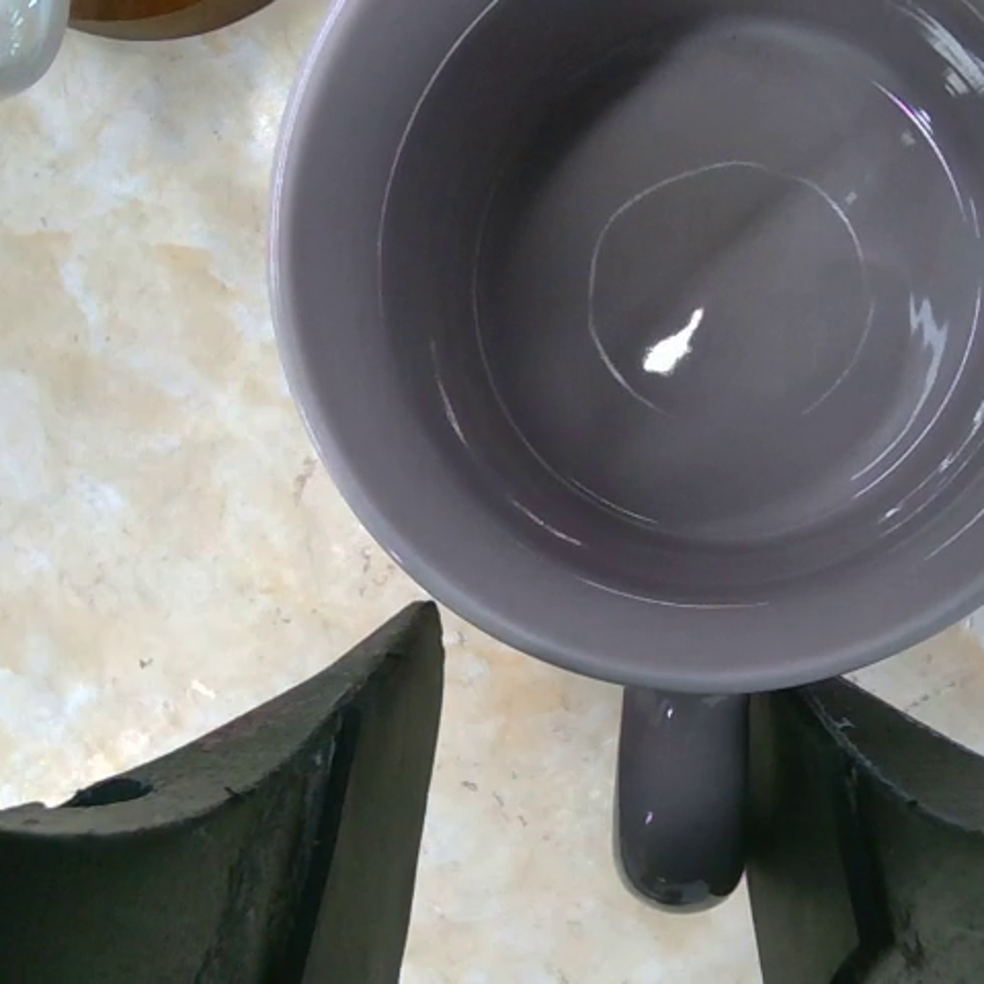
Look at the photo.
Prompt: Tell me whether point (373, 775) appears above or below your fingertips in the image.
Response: Below

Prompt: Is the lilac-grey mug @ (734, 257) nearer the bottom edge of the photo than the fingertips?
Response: No

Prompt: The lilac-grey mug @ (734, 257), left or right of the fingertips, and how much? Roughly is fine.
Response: Right: 2 cm

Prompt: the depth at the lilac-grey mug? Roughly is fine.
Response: 12 cm

